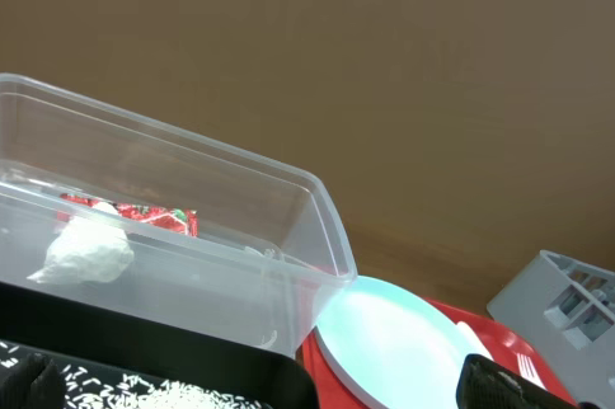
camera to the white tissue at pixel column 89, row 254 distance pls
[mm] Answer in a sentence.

Along the camera's viewing axis, the white tissue at pixel column 89, row 254 is 257 mm out.

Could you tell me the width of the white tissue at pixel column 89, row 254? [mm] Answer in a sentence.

The physical width of the white tissue at pixel column 89, row 254 comes out to 53 mm.

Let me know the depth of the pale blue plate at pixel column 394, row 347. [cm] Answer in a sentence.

The range from the camera to the pale blue plate at pixel column 394, row 347 is 39.5 cm.

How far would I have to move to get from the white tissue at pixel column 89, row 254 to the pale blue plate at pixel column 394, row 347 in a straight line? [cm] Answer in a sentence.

As the crow flies, the white tissue at pixel column 89, row 254 to the pale blue plate at pixel column 394, row 347 is 29.0 cm.

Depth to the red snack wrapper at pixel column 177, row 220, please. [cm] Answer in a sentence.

Looking through the camera, the red snack wrapper at pixel column 177, row 220 is about 41.9 cm away.

